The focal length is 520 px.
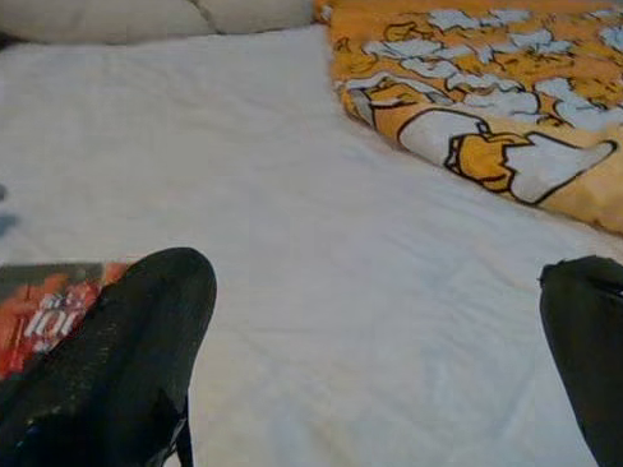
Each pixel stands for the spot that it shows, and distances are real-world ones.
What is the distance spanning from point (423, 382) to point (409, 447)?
47 millimetres

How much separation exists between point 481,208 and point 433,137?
0.423 feet

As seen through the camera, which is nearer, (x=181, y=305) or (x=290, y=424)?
(x=181, y=305)

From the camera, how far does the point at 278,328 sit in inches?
15.22

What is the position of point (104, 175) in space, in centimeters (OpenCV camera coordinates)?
(-23.3, -6.4, 59.3)

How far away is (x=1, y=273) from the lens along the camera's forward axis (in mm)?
420

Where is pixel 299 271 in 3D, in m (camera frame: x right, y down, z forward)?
(-0.010, 0.033, 0.442)

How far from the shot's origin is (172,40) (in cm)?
105.6

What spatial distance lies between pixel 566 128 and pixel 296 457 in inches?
20.17

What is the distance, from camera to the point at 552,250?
0.46 metres

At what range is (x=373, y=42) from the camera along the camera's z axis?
1.01 meters

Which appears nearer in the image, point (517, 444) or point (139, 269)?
point (139, 269)

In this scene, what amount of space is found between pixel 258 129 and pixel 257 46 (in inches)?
15.19

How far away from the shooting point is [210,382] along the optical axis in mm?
348

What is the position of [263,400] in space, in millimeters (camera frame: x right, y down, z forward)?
(-31, 110, 337)

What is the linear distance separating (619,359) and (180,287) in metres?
0.07

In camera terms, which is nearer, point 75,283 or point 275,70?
point 75,283

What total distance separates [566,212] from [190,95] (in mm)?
568

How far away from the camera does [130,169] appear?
605 millimetres

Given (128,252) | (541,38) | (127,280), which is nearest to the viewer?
(127,280)

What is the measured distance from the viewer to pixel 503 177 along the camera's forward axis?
1.785ft

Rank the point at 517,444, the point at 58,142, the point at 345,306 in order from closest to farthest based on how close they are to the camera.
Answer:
the point at 517,444
the point at 345,306
the point at 58,142

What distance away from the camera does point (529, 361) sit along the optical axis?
14.17 inches
